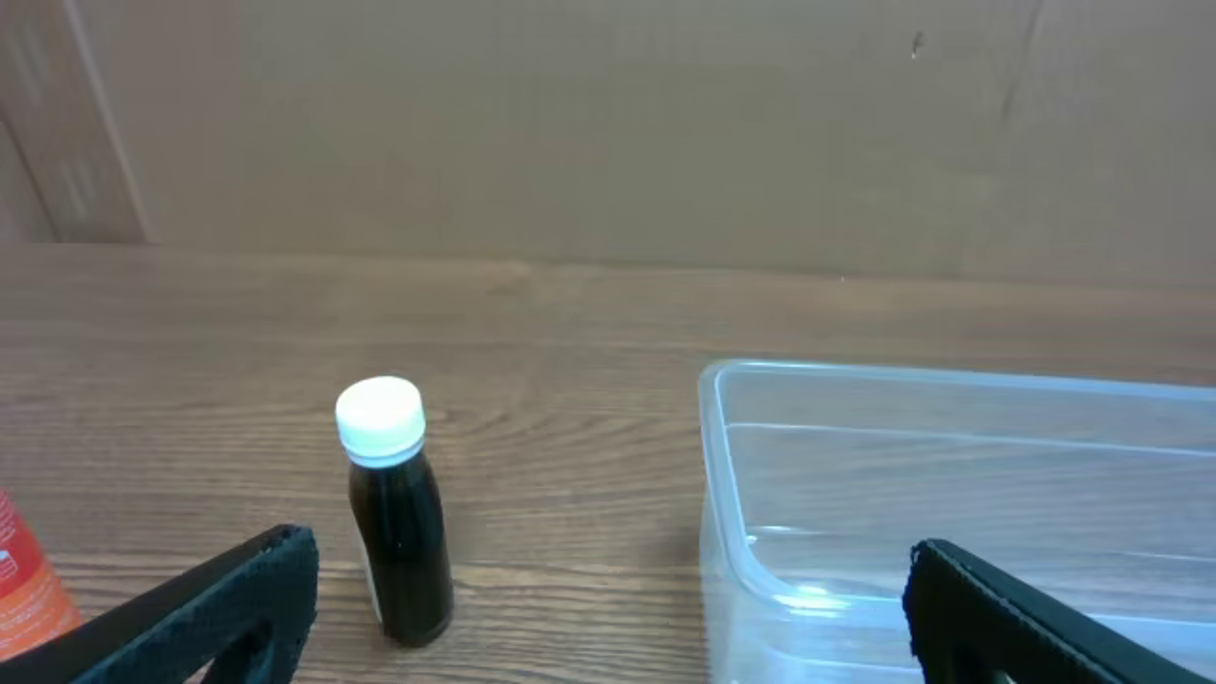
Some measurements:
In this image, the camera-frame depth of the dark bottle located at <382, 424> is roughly 21 centimeters.
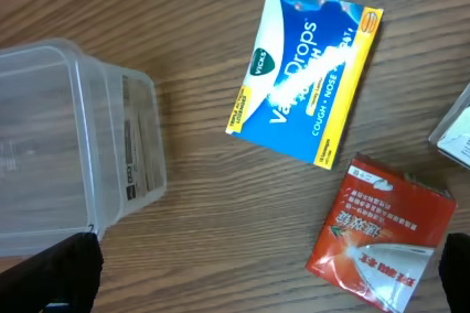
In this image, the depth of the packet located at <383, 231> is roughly 23 centimeters.
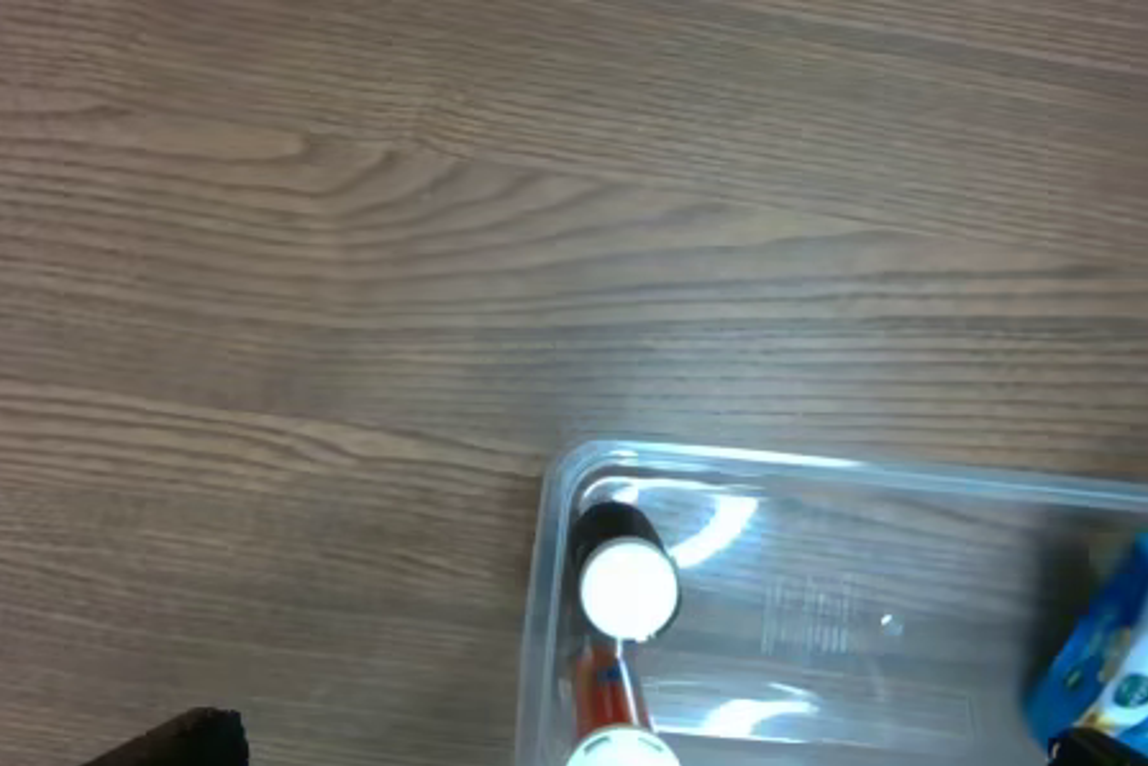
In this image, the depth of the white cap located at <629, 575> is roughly 25 centimeters.
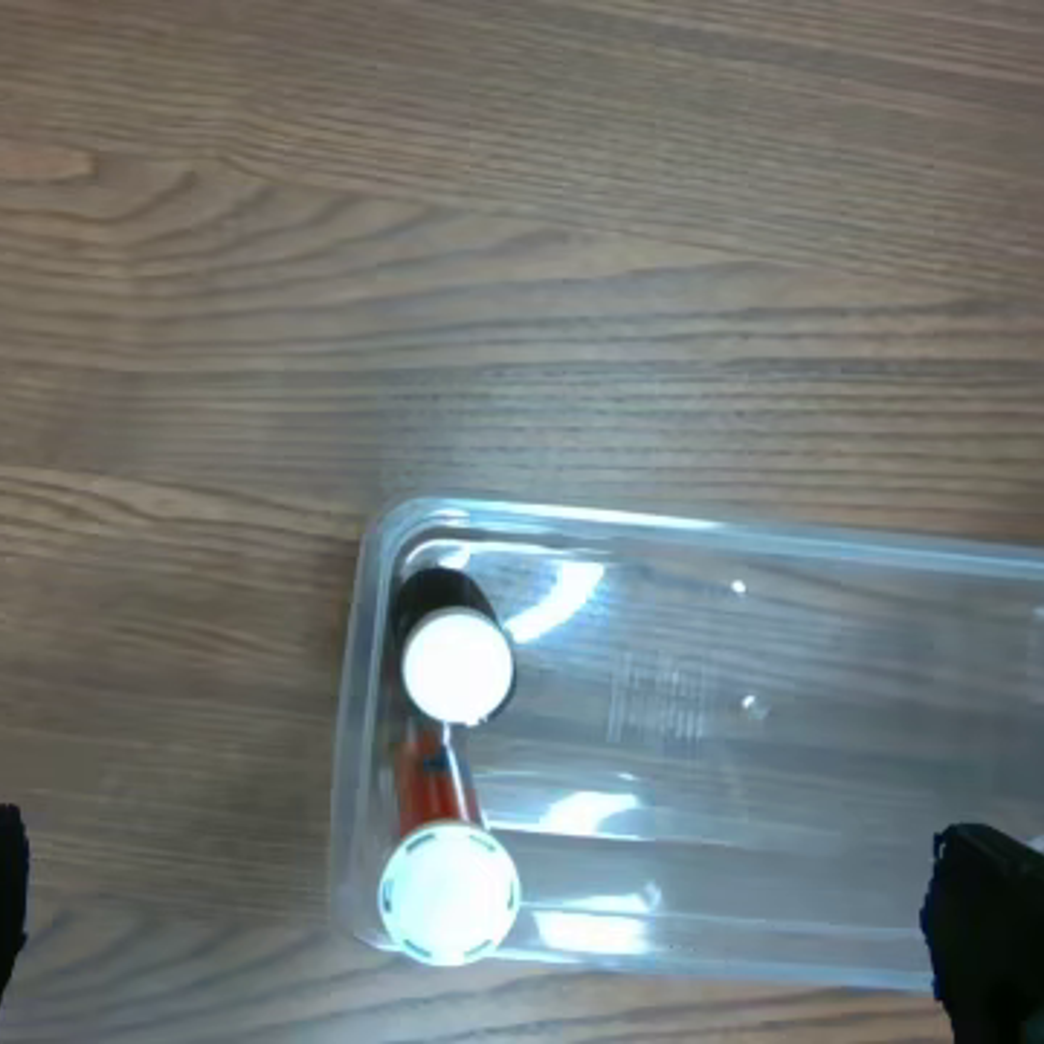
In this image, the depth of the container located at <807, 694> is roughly 38 centimeters.
